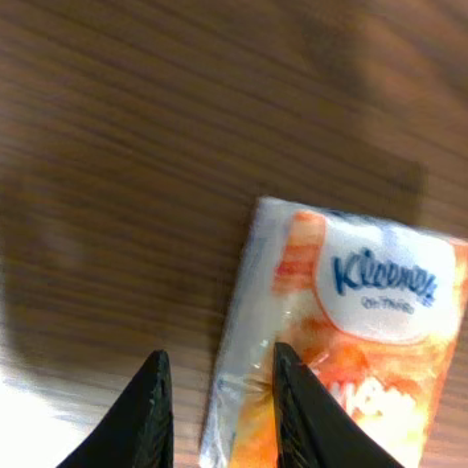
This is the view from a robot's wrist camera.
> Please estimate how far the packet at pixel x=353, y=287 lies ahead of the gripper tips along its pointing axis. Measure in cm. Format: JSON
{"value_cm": 2.0}
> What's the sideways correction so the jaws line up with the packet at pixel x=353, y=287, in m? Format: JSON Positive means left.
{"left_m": -0.035}
